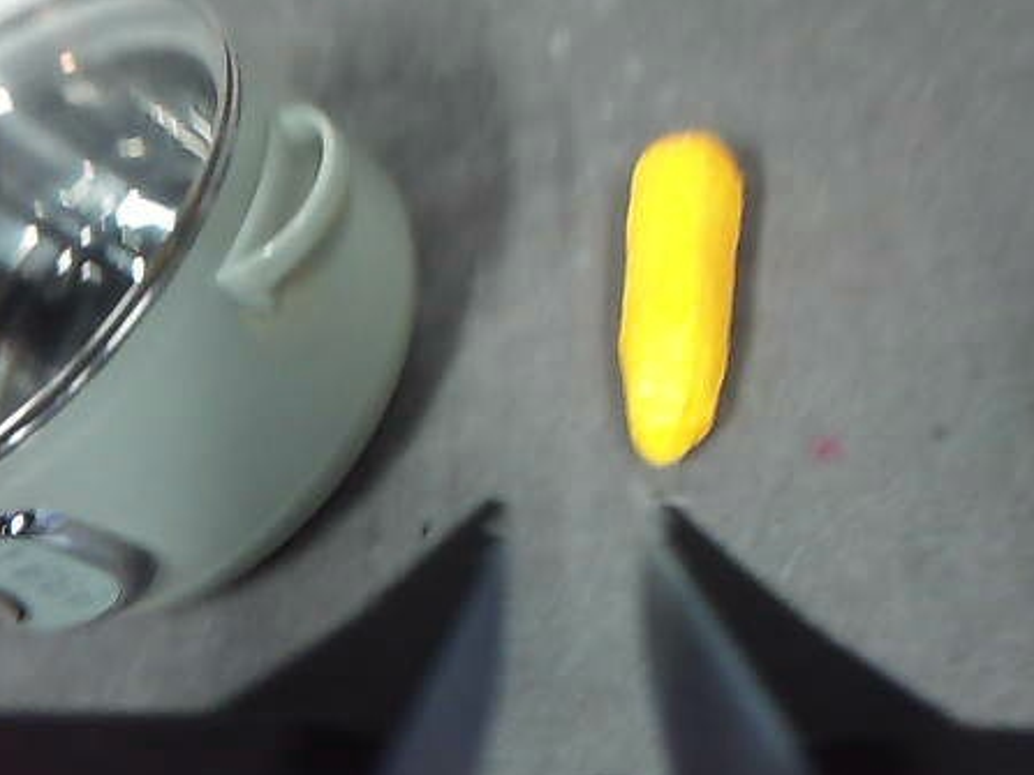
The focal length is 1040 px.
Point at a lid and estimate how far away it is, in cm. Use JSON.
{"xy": [28, 183], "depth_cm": 46.7}
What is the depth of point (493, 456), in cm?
41.3
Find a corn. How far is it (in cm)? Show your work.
Location: (688, 174)
Opposite edges: (667, 464), (690, 131)
Size in the image = sqrt((690 - 667)^2 + (464 - 131)^2) = 334 px
Real size ≈ 12.9 cm
Depth = focal length * real size / size in the image = 1040 * 12.9 / 334 = 40.2 cm
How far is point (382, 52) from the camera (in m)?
0.577
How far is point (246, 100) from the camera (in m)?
0.370
